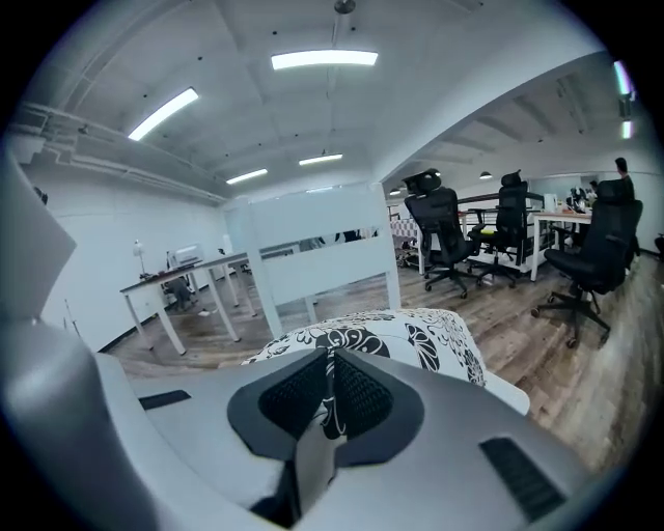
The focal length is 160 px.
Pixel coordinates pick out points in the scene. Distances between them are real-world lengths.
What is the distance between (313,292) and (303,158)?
576.7 cm

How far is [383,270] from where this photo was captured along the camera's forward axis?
0.41m

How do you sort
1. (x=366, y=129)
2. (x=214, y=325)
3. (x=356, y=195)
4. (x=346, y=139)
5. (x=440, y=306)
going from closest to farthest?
(x=356, y=195) < (x=440, y=306) < (x=214, y=325) < (x=366, y=129) < (x=346, y=139)

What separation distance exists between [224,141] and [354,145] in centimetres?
384.8

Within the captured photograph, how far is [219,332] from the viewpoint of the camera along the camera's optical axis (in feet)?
4.74

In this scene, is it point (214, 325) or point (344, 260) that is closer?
point (344, 260)

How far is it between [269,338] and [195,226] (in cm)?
445.7

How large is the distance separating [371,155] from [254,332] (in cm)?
568.5

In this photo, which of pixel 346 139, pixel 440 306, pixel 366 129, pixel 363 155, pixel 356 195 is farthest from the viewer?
pixel 363 155

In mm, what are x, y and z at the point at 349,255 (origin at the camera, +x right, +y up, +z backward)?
(43, 32, -374)

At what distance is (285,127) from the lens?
298.6cm

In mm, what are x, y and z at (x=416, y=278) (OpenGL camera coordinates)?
(1081, -122, -1837)

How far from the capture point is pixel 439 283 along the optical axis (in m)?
1.56

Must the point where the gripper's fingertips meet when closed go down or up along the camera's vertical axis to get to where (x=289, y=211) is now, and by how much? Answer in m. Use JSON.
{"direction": "up", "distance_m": 0.175}

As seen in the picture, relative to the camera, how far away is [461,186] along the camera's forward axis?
4.58m

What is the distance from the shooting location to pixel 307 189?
5000 millimetres

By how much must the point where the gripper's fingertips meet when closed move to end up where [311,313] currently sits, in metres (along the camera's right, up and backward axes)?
(-0.154, -0.322, -1.164)

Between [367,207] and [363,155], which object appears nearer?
[367,207]

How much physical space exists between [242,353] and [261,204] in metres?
1.29

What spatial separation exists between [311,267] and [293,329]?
1188 mm

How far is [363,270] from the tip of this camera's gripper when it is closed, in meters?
0.30

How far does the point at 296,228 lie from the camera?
0.32 meters

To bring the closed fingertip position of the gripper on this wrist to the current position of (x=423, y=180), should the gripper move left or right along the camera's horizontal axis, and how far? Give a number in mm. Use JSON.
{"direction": "right", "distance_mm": 708}

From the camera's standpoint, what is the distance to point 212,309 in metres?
2.13

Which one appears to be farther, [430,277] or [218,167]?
[218,167]

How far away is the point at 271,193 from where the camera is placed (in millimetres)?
4893

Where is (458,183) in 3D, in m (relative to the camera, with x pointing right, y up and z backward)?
(4.857, 3.289, -4.577)
